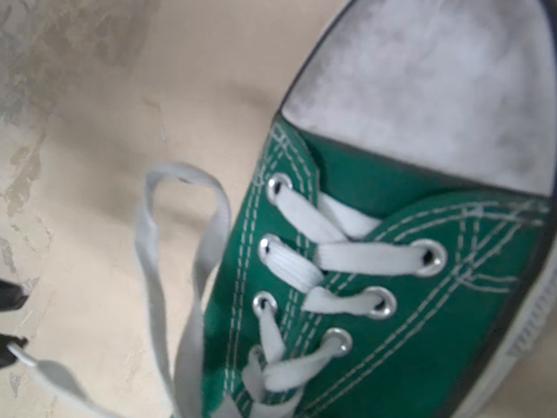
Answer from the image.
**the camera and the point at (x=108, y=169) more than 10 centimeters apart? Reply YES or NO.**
YES

